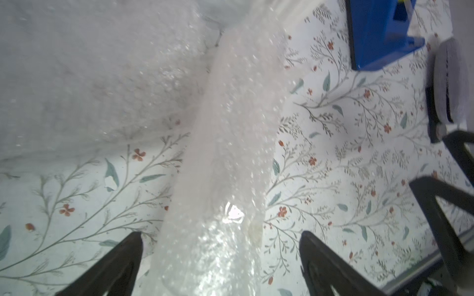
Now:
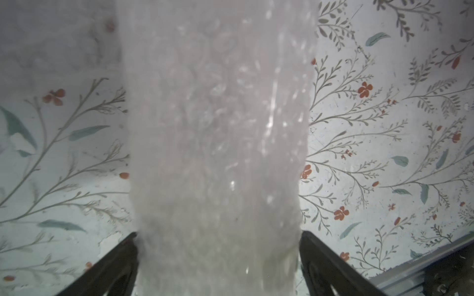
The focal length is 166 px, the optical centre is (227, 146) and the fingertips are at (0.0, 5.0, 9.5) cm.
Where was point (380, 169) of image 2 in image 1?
[330, 213]
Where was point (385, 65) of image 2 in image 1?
[321, 148]
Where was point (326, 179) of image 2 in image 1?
[297, 218]
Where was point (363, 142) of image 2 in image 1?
[316, 193]
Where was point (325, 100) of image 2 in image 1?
[290, 166]
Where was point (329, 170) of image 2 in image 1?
[298, 211]
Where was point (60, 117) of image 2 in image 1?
[138, 168]
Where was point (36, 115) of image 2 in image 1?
[125, 166]
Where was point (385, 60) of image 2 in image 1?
[320, 145]
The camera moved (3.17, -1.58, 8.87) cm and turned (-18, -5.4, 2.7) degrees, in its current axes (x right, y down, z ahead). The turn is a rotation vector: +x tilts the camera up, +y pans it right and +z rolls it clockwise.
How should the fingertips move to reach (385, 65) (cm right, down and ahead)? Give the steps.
Match in image 1: (321, 148)
Lens distortion: small
Without the rotation = (321, 148) rotated by (18, 5.4, -2.7) degrees = (348, 87)
Shift in x = 348 − 385 = -37 px
Pixels from centre = 348 − 227 = 121 px
Depth = (focal length × move right − pixels from centre × move ahead) / shift = (166 × 3.17 − 121 × 8.87) / (-37) = (526.22 − 1073.27) / (-37) = -547.05 / (-37) = 14.8 cm
Right of the camera ≈ 14.2 cm
Down from the camera ≈ -6.8 cm
From the fingertips = (right, down, depth) − fingertips = (14.2, -6.8, 14.8) − (0.0, 5.0, 9.5) = (14.2, -11.8, 5.3) cm
If I closed now, would that point be between the fingertips? no
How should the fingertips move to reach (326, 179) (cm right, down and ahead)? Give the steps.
Match in image 1: (297, 218)
Lens distortion: small, but non-square pixels can throw off triangulation
Depth by eye ≈ 16.6 cm
Right of the camera ≈ 10.0 cm
Down from the camera ≈ 3.1 cm
From the fingertips = (right, down, depth) − fingertips = (10.0, 3.1, 16.6) − (0.0, 5.0, 9.5) = (10.0, -1.9, 7.1) cm
If I closed now, would that point be between the fingertips? no
